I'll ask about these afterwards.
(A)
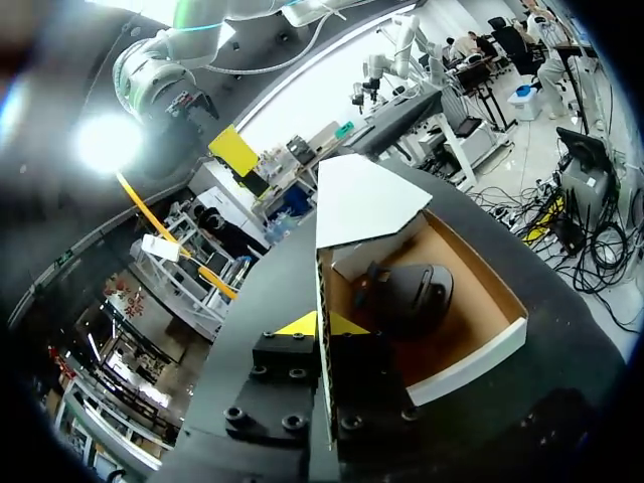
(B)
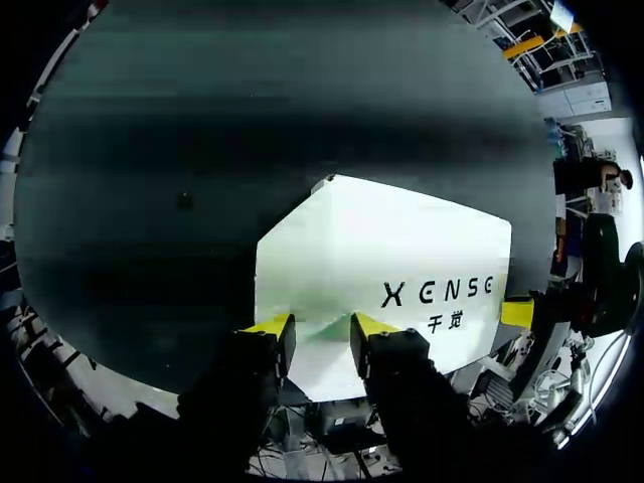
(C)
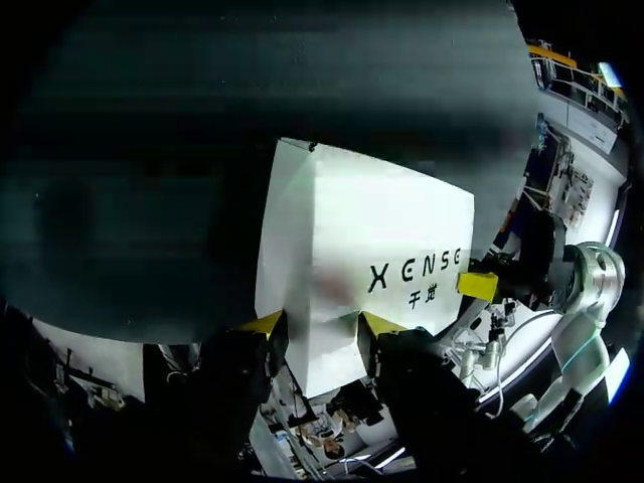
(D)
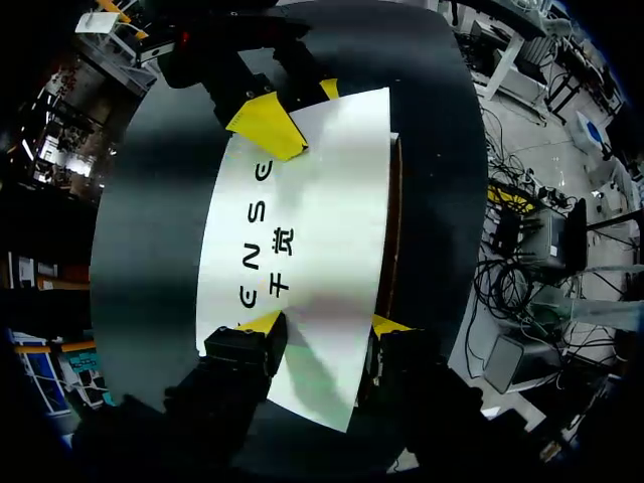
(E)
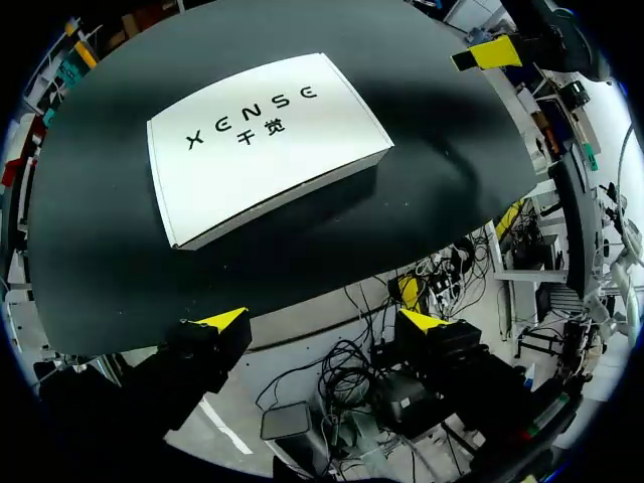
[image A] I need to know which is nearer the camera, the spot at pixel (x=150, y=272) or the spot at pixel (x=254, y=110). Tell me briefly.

Looks like the spot at pixel (x=150, y=272).

